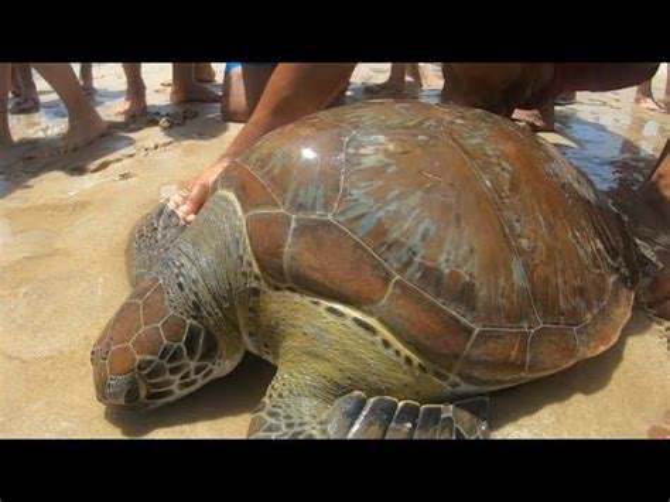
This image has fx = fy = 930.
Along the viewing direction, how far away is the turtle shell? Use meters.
1.91
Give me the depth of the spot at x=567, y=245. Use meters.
2.03
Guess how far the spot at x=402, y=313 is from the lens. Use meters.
1.86
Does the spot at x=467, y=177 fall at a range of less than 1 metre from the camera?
No.
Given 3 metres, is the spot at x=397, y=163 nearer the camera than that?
Yes.
